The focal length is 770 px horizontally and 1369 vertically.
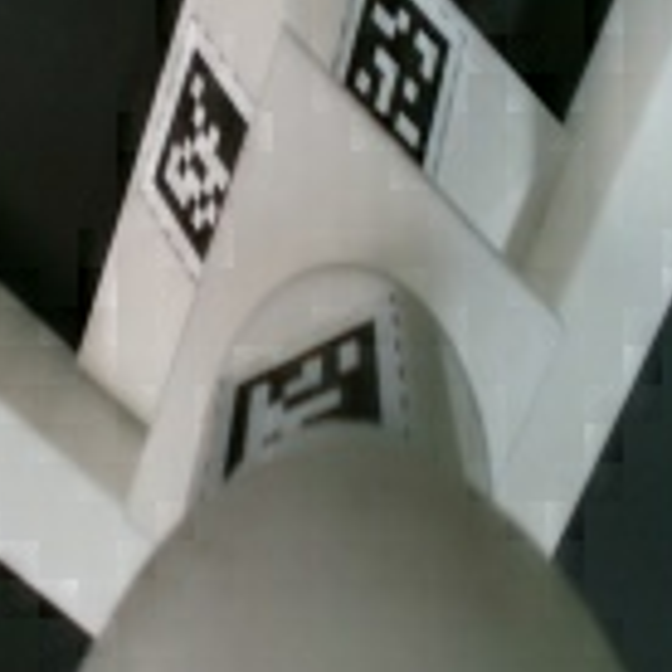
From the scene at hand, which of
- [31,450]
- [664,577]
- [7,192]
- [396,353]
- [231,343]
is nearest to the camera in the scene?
[396,353]

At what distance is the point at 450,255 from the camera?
129 millimetres

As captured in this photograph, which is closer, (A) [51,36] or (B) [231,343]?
(B) [231,343]

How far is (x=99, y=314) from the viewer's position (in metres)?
0.18

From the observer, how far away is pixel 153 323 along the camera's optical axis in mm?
176

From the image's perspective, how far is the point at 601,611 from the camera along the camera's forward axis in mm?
221

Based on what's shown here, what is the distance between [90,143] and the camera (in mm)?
181

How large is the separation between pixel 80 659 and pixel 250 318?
0.382ft

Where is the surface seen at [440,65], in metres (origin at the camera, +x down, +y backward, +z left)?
(-0.033, -0.171, -0.023)

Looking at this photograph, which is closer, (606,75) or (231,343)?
(231,343)

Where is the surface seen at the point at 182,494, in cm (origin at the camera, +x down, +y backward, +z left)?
(1.6, -13.2, 2.7)

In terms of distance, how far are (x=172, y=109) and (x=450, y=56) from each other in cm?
6.2

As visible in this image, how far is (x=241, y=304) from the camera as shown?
127 mm

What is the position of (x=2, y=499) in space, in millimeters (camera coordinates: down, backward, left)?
(20, -163, 73)

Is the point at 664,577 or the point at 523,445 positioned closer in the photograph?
the point at 523,445

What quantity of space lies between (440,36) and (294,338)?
0.249 ft

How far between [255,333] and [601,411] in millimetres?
90

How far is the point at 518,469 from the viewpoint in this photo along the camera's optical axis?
0.575ft

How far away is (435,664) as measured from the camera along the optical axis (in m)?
0.06

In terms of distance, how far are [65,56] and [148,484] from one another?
7.4 cm

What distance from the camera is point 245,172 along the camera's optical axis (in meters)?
0.12

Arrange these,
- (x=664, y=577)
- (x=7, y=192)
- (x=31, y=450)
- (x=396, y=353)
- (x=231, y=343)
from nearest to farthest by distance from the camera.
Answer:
(x=396, y=353) → (x=231, y=343) → (x=31, y=450) → (x=7, y=192) → (x=664, y=577)
